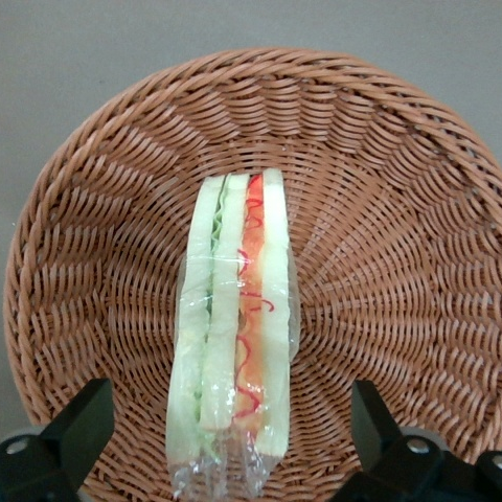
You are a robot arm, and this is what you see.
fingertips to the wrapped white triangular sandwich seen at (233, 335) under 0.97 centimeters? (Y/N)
N
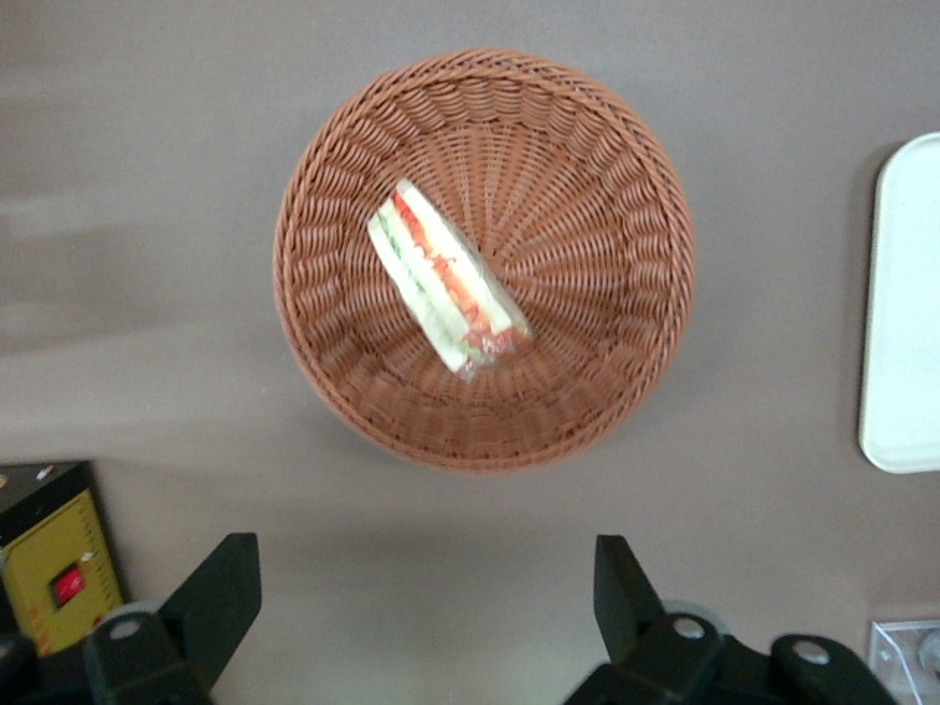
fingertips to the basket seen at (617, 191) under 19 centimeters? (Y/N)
N
